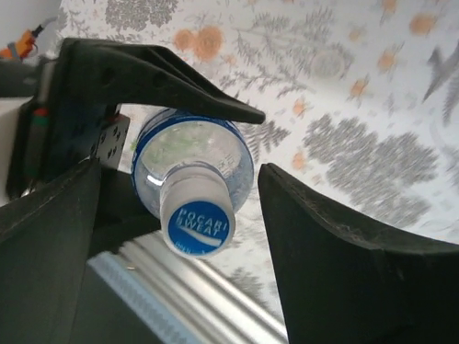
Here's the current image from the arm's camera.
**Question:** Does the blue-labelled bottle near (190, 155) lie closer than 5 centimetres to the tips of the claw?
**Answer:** yes

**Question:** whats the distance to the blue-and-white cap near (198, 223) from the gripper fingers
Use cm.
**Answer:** 2.3 centimetres

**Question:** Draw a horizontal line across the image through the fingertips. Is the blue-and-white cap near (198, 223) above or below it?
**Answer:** below

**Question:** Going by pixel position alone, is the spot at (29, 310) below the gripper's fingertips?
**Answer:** yes

